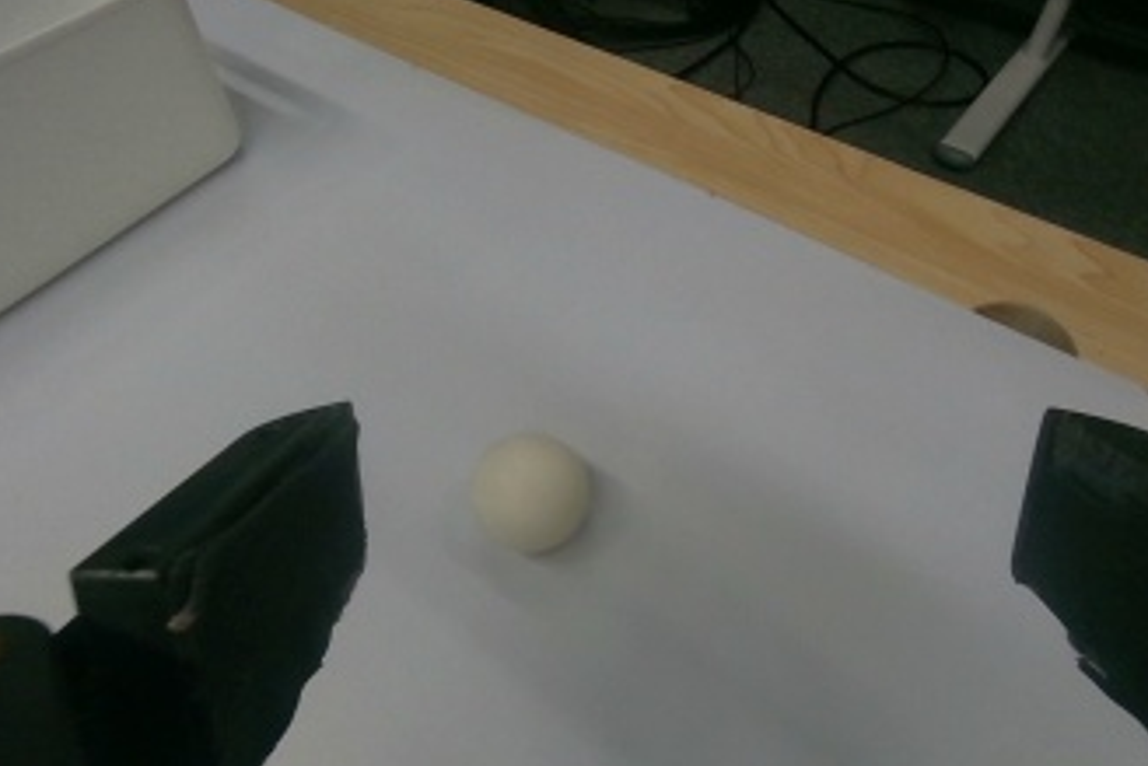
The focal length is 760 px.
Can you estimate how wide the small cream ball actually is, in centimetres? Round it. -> It measures about 4cm.
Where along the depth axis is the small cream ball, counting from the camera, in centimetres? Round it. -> Its depth is about 24cm.
